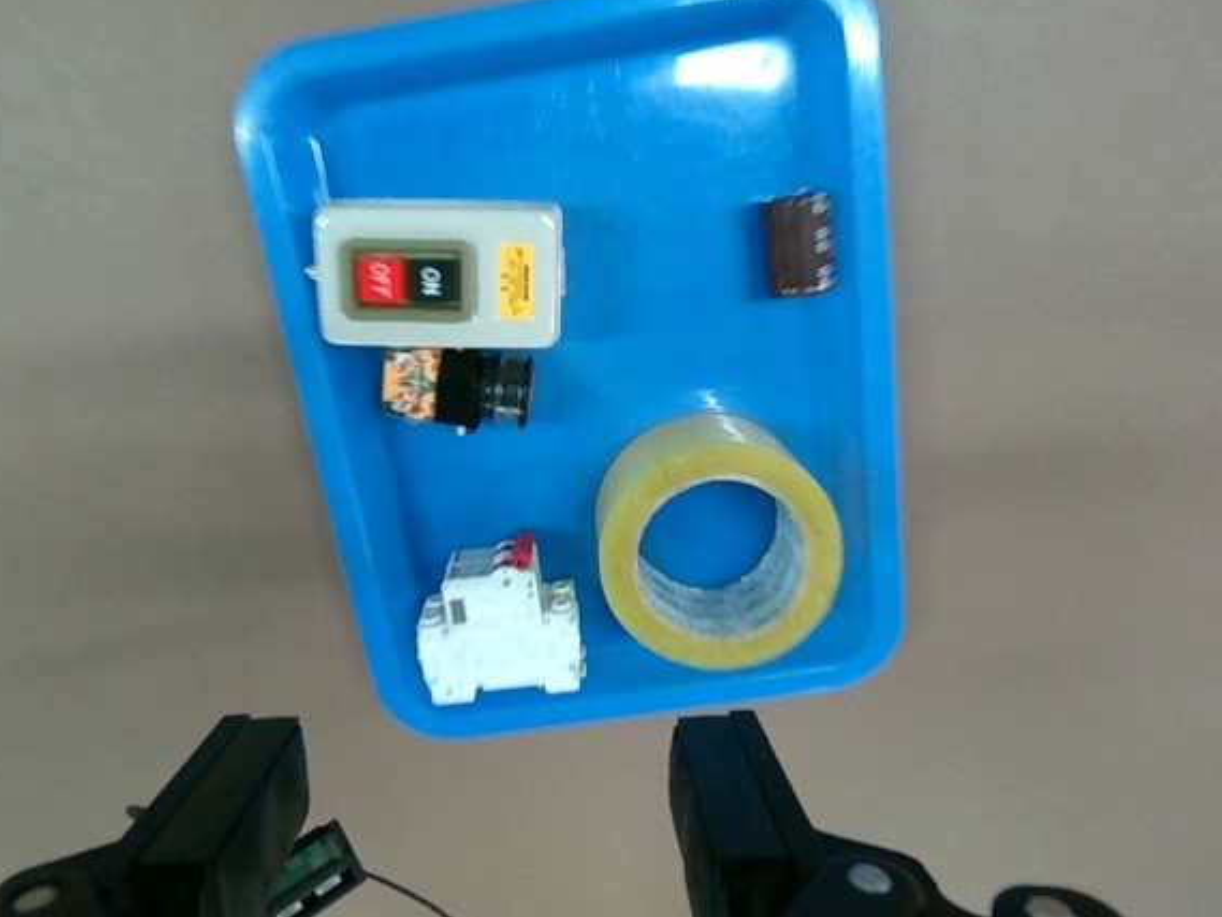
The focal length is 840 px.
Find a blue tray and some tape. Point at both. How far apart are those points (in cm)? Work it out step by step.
Blue tray: pixel (656, 104), depth ~ 36.1 cm
Tape: pixel (742, 623), depth ~ 39.6 cm
Difference across the image ~ 23.8 cm
Depth difference = 39.6 - 36.1 = 3.5 cm
Total distance = sqrt(difference across the image**2 + depth difference**2) = sqrt(23.8**2 + 3.5**2) = 24.1 cm
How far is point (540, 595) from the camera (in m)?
0.40
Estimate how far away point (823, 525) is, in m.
0.37
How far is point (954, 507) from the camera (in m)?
0.42
